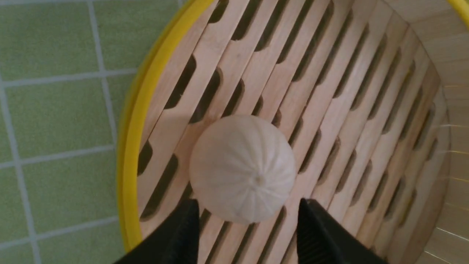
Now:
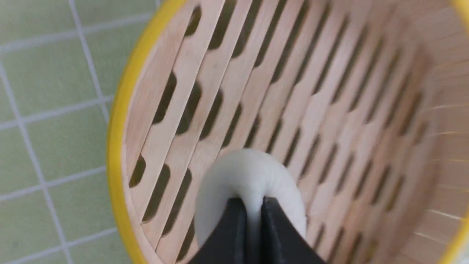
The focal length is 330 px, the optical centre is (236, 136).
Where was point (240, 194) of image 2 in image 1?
moved
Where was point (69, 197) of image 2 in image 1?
[47, 178]
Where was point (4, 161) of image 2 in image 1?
out of view
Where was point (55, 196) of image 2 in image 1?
[29, 176]
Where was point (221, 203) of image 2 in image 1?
moved
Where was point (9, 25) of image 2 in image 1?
out of view
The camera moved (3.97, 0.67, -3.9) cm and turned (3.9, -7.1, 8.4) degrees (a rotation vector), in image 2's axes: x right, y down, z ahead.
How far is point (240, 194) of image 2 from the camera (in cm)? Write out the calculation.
Match in image 1: it moved, so can't triangulate
Depth by eye ≈ 11.1 cm
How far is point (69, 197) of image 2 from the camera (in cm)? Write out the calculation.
Match in image 1: (47, 178)
Lens distortion: small
With the camera's turn undone = (47, 178) rotated by (-3.9, 7.1, -8.4) degrees = (105, 221)
Shift in x = 105 - 69 = 36 px
Pixels from centre = 105 - 236 = -131 px
Depth = (focal length × move right - pixels from centre × move ahead) / shift = (330 × 3.97 - (-131) × (-3.9)) / 36 = (1310.1 - 510.9) / 36 = 799.2 / 36 = 22.2 cm
